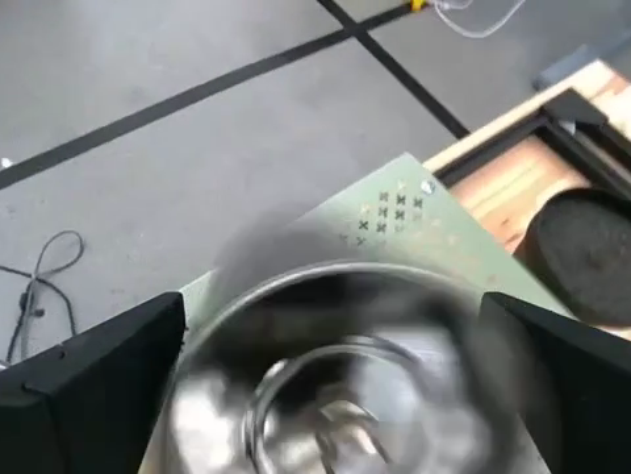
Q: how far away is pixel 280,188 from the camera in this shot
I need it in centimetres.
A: 134.4 centimetres.
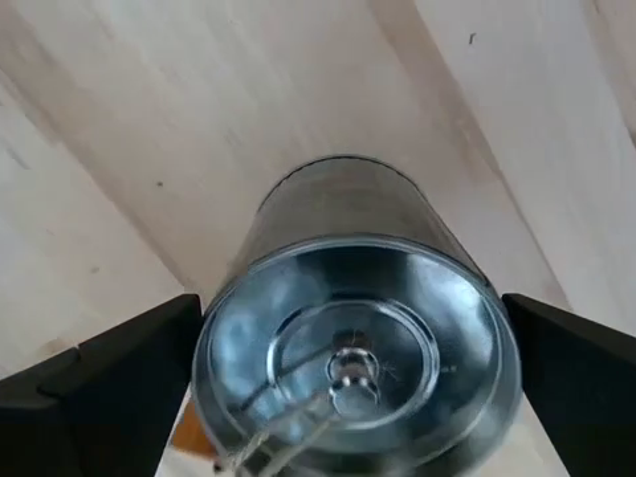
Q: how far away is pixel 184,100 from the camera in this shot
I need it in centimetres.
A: 15.9 centimetres.
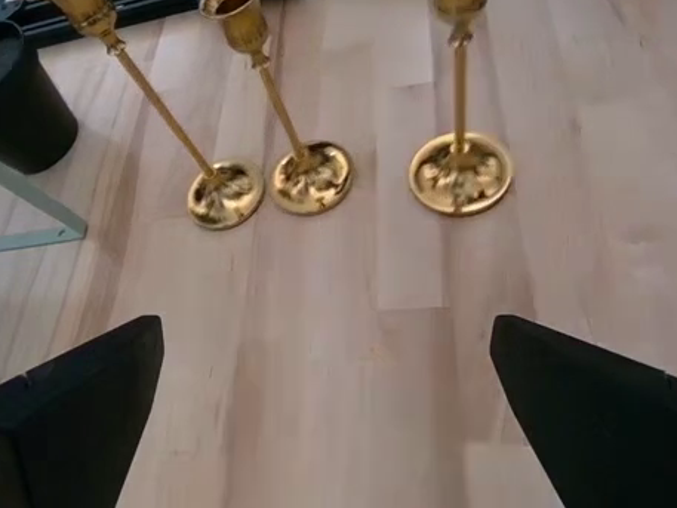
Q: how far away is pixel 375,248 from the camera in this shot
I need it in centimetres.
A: 33.3 centimetres.
